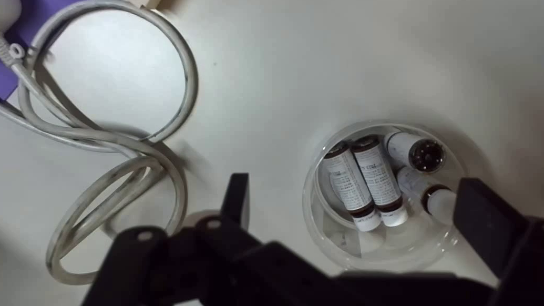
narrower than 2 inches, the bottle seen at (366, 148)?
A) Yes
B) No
A) Yes
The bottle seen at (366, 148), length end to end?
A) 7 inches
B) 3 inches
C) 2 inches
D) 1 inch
B) 3 inches
